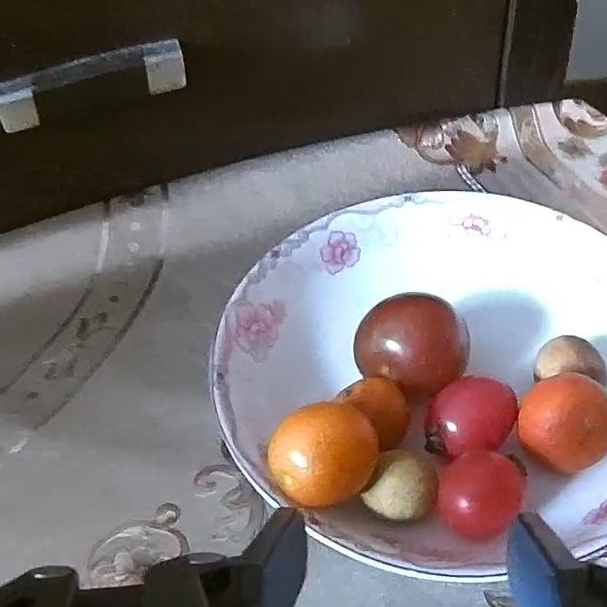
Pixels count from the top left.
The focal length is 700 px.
<question>If the camera pans right, will the small olive-brown round fruit at pixel <401, 493> drift toward the middle of the frame?</question>
<answer>yes</answer>
<question>If the image were flipped left-to-right, on which side of the small olive-brown round fruit at pixel <401, 493> would the metal drawer handle be, left or right?</question>
<answer>right</answer>
<question>Is the list [the dark red tomato at pixel <474, 413>, the metal drawer handle] already sorted by image x from smallest to largest, with x growing rightward?</question>
<answer>no</answer>
